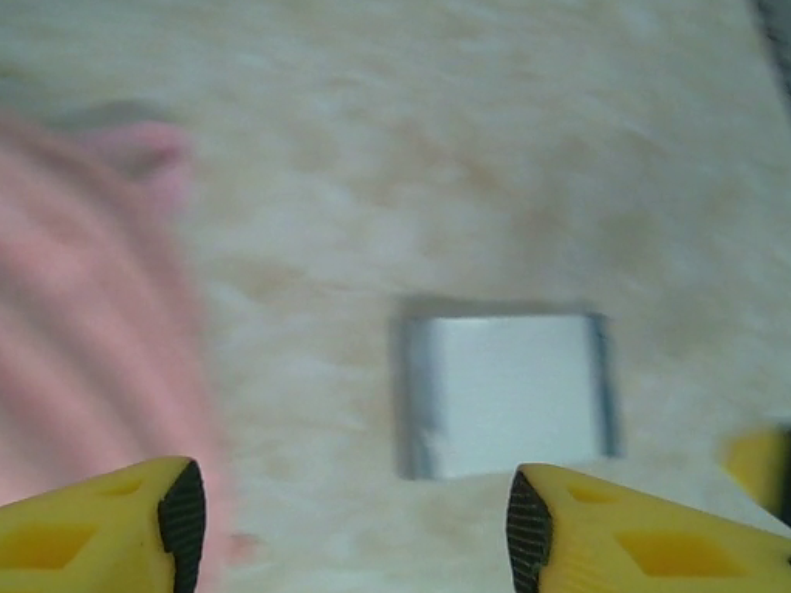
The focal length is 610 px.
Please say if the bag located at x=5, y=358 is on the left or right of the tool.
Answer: Left
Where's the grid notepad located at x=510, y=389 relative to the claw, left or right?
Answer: Right
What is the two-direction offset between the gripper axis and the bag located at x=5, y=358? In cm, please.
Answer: 16 centimeters left, then 8 centimeters down
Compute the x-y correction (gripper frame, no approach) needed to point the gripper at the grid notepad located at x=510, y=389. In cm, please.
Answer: 9 centimeters right, then 15 centimeters down
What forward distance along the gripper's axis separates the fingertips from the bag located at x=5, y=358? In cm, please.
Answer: Approximately 16 centimeters
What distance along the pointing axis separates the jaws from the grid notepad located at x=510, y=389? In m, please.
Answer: Approximately 0.23 meters
